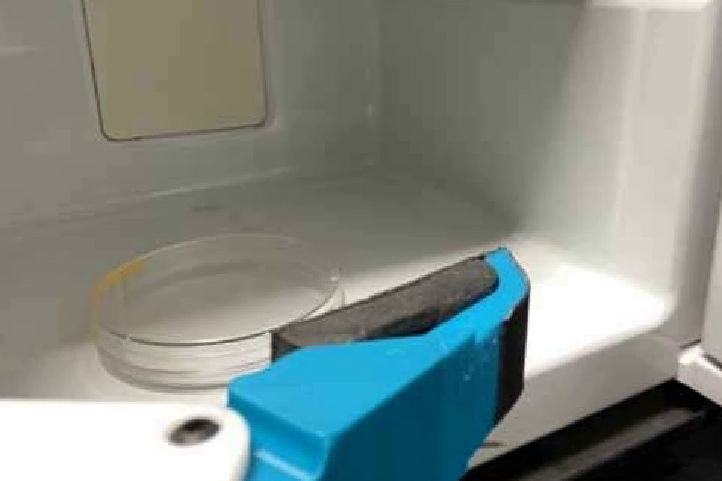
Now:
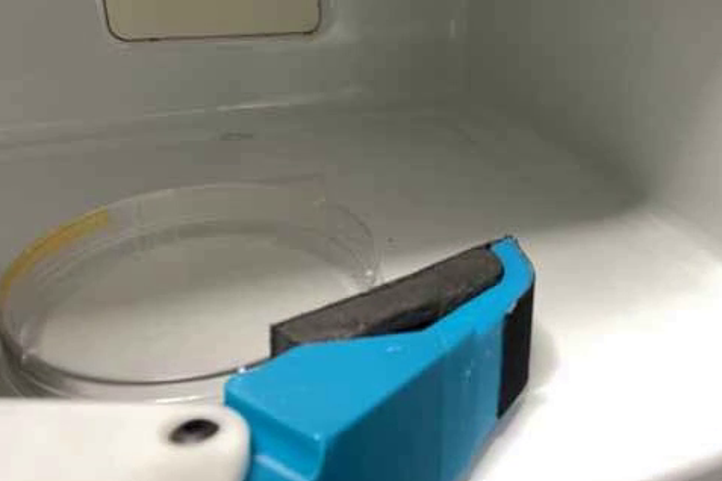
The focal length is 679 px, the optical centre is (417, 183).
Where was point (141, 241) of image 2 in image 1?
[167, 279]
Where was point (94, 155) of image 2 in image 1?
[100, 229]
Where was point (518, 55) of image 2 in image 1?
[421, 131]
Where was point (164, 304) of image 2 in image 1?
[195, 316]
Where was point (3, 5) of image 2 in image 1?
[21, 118]
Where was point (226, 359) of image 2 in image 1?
[246, 342]
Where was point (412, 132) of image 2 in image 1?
[346, 193]
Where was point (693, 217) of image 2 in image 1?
[545, 233]
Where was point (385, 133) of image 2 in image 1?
[325, 196]
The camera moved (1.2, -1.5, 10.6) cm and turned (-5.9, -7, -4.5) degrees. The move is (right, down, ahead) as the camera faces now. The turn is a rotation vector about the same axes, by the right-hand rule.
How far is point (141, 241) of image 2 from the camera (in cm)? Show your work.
Same point in image 1: (167, 279)
Lens distortion: small
With the camera's turn undone = (167, 279) rotated by (5.9, 7, 4.5) degrees = (255, 190)
Shift in x = 255 - 141 = 114 px
Pixels from centre = 255 - 417 = -162 px
Depth = (focal length * move right - pixels from centre * move ahead) / shift = (679 * 1.2 - (-162) * 10.6) / 114 = (814.8 - (-1717.2)) / 114 = 2532 / 114 = 22.2 cm
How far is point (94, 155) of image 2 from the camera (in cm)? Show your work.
Same point in image 1: (100, 229)
Lens distortion: small
With the camera's turn undone = (100, 229) rotated by (5.9, 7, 4.5) degrees = (196, 138)
Shift in x = 196 - 94 = 102 px
Pixels from centre = 196 - 417 = -221 px
Depth = (focal length * move right - pixels from centre * move ahead) / shift = (679 * 1.2 - (-221) * 10.6) / 102 = (814.8 - (-2342.6)) / 102 = 3157.4 / 102 = 31.0 cm
